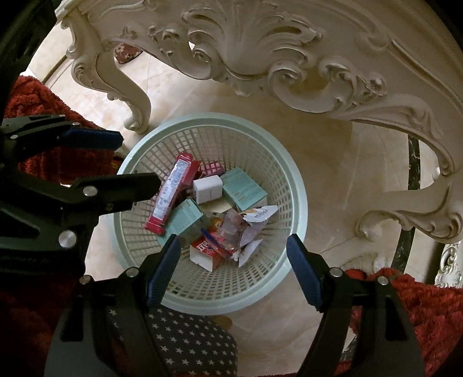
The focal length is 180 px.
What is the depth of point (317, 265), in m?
0.079
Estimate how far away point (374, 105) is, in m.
0.111
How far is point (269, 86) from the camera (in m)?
0.152
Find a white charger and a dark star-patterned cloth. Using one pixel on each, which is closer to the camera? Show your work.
White charger: pixel (206, 189), depth: about 28.0 cm
Dark star-patterned cloth: pixel (181, 337), depth: about 17.3 cm
Comparison: 17.3 < 28.0
Closer to the camera: dark star-patterned cloth
